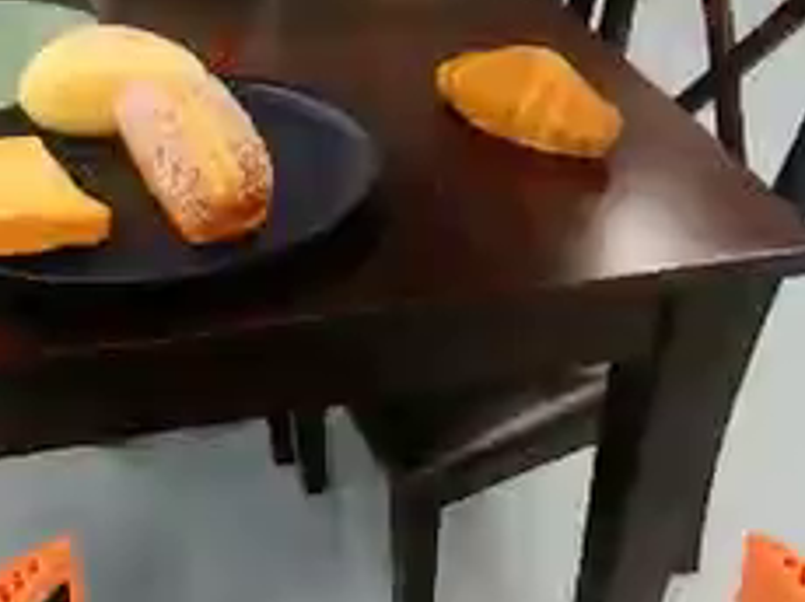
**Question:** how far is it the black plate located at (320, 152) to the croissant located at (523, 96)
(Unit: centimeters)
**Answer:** 12.9

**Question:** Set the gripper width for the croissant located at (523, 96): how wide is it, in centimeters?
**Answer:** 5.9

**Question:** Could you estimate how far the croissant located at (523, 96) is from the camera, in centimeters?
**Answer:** 51.4

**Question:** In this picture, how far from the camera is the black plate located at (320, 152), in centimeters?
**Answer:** 51.5

